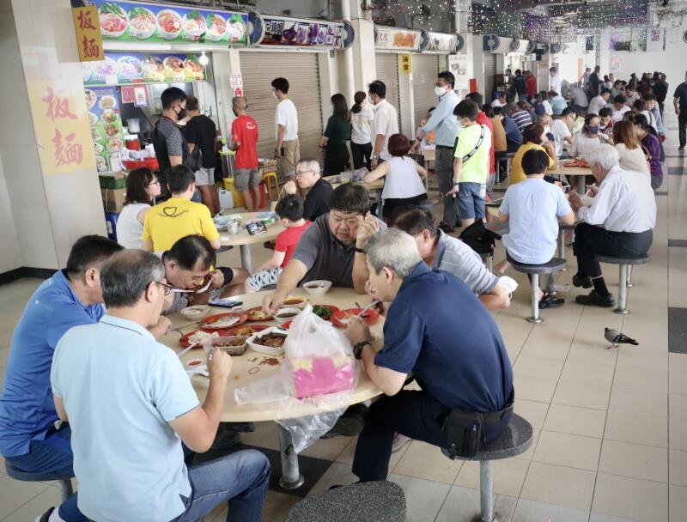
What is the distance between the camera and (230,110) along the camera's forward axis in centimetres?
1000

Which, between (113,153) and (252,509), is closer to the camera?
(252,509)

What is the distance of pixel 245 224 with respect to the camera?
5.20m

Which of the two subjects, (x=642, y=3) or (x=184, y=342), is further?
(x=642, y=3)

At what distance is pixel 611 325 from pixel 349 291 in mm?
2388

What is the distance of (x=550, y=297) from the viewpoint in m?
5.22

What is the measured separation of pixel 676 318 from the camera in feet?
15.8

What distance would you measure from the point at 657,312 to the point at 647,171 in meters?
1.47

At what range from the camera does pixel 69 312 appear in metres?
2.42

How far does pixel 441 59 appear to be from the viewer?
17766mm

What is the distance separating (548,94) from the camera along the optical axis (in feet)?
46.2

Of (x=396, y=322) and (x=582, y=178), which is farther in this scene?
(x=582, y=178)

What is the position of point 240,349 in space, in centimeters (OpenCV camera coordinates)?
(-42, 36, 265)

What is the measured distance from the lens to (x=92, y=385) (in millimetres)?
1862

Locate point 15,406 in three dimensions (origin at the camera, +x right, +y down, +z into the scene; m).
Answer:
(-1.22, 0.54, 2.44)

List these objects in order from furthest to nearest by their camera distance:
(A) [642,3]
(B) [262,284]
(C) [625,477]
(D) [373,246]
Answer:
(A) [642,3] > (B) [262,284] > (C) [625,477] > (D) [373,246]

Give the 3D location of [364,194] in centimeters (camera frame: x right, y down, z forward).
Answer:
(11, -35, 349)

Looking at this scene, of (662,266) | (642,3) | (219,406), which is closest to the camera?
(219,406)

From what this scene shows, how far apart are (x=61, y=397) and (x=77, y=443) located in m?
0.20

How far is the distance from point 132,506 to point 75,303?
87cm

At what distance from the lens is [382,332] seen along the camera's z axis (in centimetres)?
273

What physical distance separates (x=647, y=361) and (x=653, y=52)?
29.5 metres

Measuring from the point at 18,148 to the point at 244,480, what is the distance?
5.47 meters
